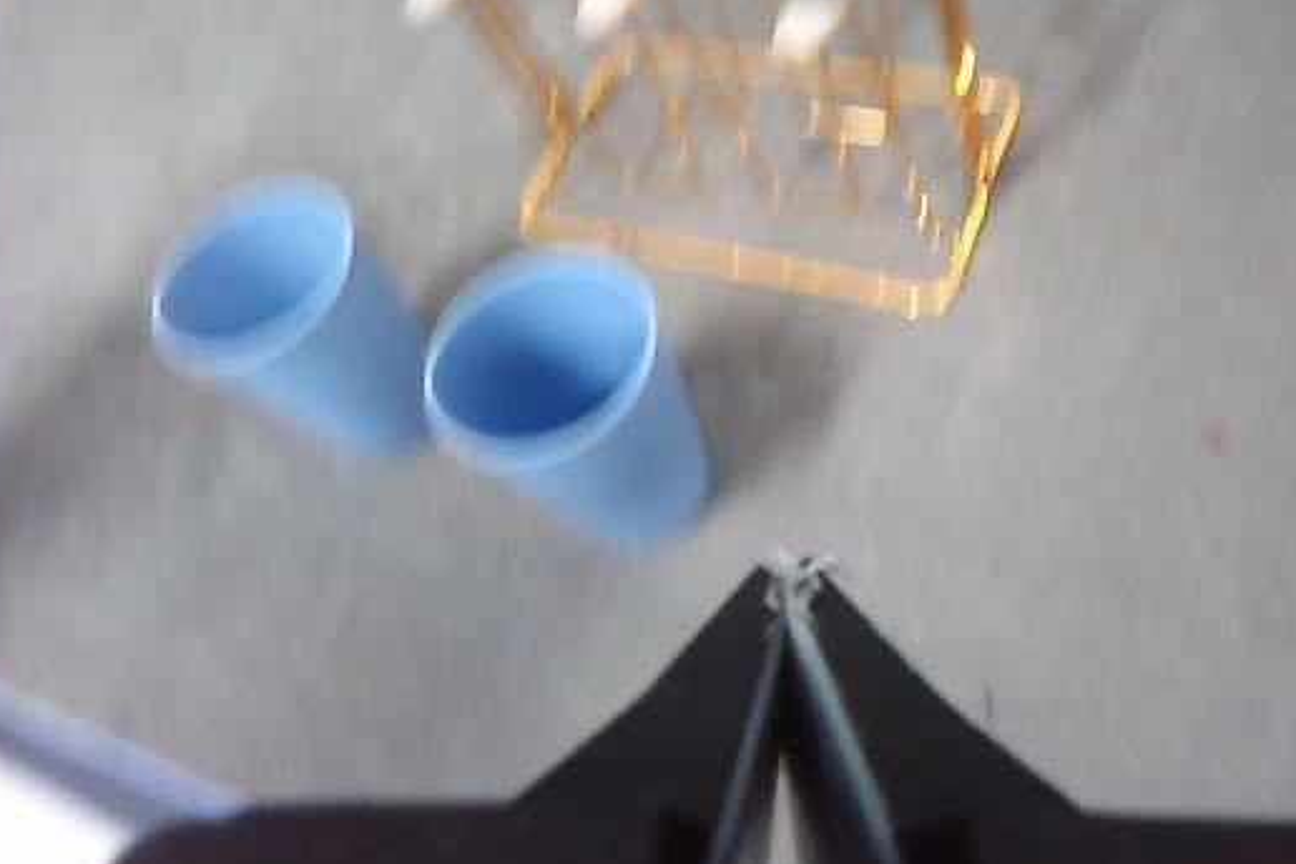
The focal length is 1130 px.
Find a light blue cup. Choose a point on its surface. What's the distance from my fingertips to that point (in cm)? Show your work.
Where the fingertips would meet: at (807, 644), depth ≈ 12.3 cm
Light blue cup: at (558, 390), depth ≈ 45.1 cm
Forward = object depth - fingertip depth = 45.1 - 12.3 = 32.8 cm
Right of the fingertips ≈ -9.7 cm
Down from the fingertips ≈ -2.3 cm
Straight-line distance = sqrt(forward^2 + right^2 + down^2) = sqrt(32.8^2 + (-9.7)^2 + (-2.3)^2) = 34.3 cm
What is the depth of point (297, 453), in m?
0.516
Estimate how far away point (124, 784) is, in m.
0.450
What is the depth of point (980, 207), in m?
0.498
